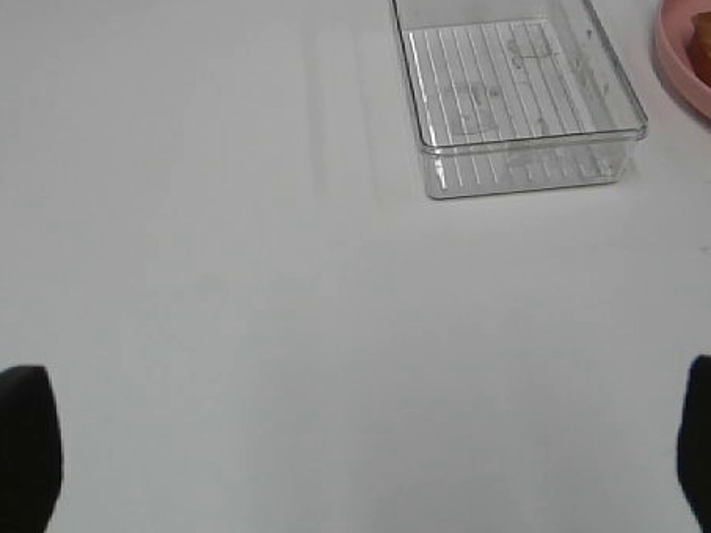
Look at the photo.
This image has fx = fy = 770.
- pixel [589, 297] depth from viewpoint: 16.9 inches
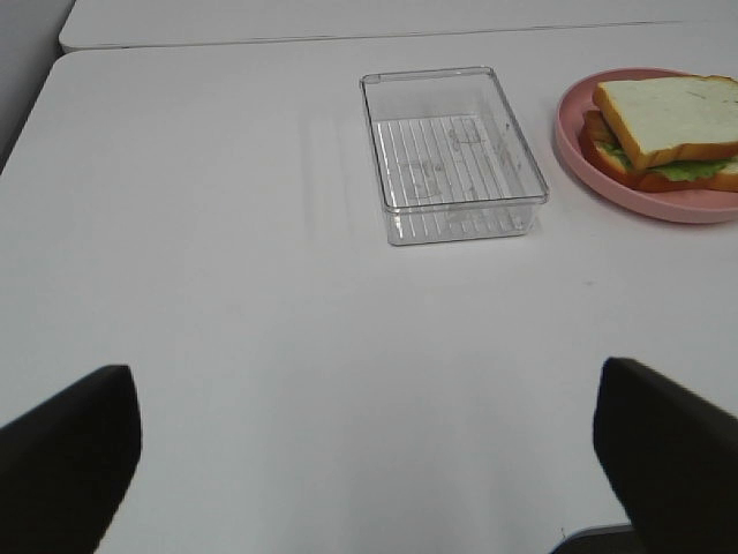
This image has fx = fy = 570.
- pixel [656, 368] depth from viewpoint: 15.9 inches
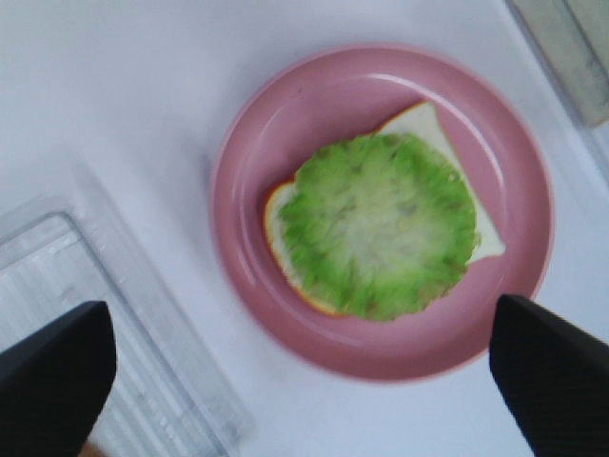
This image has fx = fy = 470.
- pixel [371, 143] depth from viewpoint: 10.9 inches
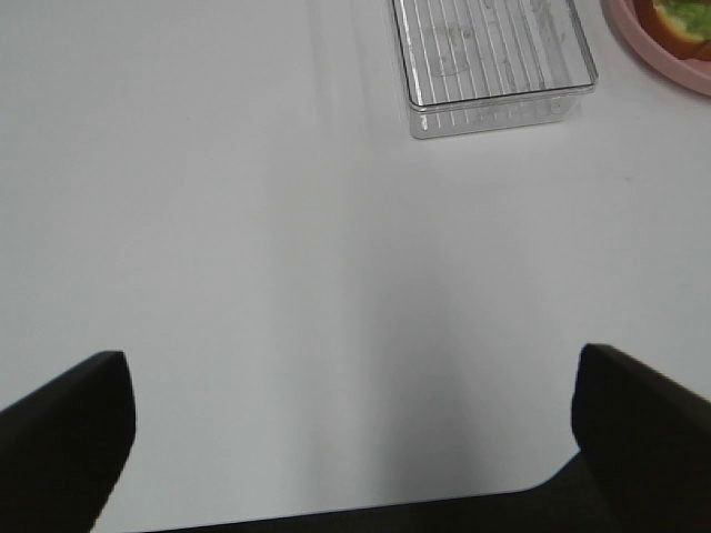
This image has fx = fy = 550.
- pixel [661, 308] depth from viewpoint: 14.6 inches
